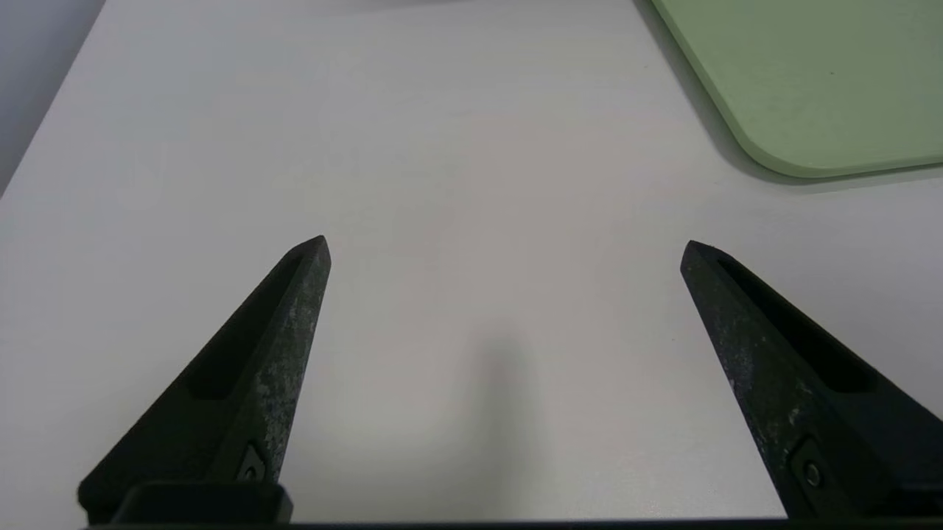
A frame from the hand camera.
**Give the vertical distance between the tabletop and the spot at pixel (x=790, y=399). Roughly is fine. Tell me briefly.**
Its height is 0.11 metres.

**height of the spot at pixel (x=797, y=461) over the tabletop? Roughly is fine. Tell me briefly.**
Its height is 0.11 metres.

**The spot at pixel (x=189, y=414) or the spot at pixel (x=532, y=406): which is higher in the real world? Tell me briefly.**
The spot at pixel (x=189, y=414) is higher.

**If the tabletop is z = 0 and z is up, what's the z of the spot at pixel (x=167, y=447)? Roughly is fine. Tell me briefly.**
Its height is 0.13 metres.

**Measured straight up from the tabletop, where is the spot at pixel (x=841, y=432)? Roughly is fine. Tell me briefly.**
Its height is 0.12 metres.

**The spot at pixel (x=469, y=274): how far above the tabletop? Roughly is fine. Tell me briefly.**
It's 0.00 metres up.

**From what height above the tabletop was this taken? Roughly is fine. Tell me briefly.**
The camera is at 0.20 metres.

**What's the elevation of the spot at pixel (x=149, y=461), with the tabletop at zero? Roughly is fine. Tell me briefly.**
Its height is 0.13 metres.

